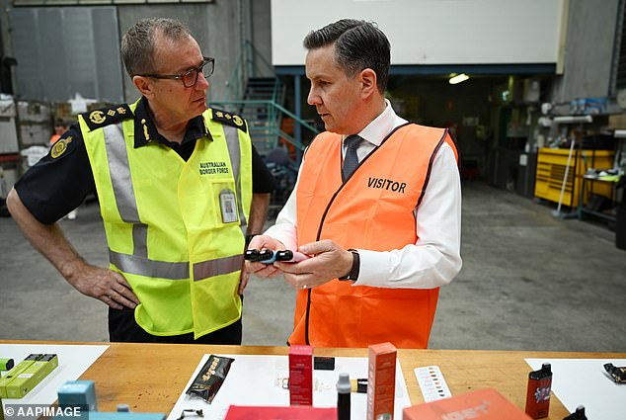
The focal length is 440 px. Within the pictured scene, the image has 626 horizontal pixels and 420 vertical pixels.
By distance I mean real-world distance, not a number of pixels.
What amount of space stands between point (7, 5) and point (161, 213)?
43.8 feet

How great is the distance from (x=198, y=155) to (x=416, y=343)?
99 centimetres

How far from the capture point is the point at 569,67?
884 cm

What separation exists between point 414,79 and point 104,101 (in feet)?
28.0

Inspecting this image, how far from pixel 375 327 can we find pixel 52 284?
4.41 m

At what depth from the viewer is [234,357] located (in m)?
1.28

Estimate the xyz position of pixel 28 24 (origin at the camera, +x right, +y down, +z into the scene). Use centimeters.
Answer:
(-730, -476, 1130)

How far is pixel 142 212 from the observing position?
1488 millimetres

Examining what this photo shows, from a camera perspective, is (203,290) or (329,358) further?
(203,290)

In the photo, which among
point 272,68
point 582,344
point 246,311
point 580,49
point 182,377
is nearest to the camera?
point 182,377

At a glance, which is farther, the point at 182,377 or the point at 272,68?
the point at 272,68

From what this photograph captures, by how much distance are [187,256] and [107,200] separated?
324mm

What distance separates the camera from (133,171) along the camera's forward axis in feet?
4.93

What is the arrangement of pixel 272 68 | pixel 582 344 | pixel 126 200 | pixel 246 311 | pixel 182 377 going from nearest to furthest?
pixel 182 377, pixel 126 200, pixel 582 344, pixel 246 311, pixel 272 68

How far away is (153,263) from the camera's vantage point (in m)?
1.51

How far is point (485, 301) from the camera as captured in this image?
4.11 metres

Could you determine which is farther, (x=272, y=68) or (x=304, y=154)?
(x=272, y=68)

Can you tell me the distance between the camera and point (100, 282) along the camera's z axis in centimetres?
152

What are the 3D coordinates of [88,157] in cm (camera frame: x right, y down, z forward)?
(-76, -18, 150)

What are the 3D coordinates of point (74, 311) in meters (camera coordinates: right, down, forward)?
(-2.11, 0.90, 3.90)

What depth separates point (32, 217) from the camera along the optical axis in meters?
1.52

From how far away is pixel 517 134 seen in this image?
1081 cm

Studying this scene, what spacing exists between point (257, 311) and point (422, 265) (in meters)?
2.86
